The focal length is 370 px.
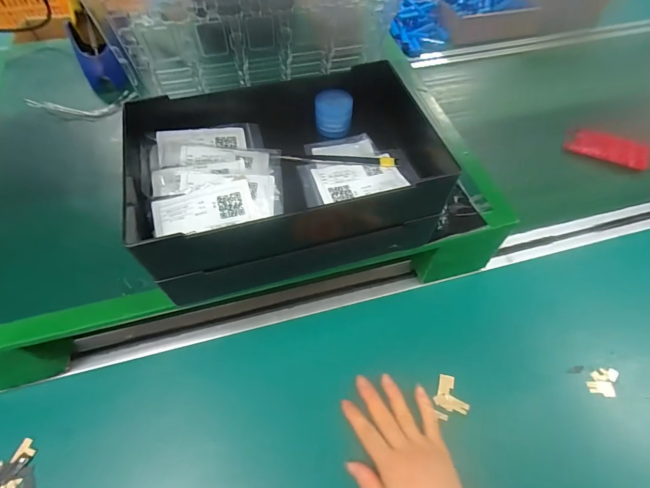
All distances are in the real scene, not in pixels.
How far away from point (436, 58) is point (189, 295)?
0.695 metres

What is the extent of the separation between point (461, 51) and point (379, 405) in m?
0.715

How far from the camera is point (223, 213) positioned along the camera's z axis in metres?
0.305

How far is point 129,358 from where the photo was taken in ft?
1.351

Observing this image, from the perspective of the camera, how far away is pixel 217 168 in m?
0.331

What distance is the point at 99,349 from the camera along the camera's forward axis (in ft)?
1.412

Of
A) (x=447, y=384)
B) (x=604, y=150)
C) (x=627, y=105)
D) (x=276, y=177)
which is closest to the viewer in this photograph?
(x=276, y=177)

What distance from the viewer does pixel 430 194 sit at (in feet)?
1.099

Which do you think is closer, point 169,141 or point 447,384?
point 169,141

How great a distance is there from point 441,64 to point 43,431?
33.46 inches

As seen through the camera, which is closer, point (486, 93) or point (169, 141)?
point (169, 141)

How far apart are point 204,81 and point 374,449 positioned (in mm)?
401

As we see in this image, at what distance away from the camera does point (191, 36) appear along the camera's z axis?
0.322 m

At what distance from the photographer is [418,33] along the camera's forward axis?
761 millimetres

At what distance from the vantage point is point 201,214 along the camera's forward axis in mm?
302

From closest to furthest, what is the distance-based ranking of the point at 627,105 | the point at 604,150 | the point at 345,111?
the point at 345,111
the point at 604,150
the point at 627,105

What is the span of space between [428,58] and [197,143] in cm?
60.0

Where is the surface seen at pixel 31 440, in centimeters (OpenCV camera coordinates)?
(-29.8, 19.9, 37.5)

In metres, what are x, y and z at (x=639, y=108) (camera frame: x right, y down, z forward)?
(0.571, -0.246, 0.671)

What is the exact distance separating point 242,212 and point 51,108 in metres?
0.360

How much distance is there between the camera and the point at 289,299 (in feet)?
1.502

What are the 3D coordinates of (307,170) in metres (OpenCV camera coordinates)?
(-0.016, -0.070, 0.351)

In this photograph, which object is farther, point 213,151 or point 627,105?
point 627,105
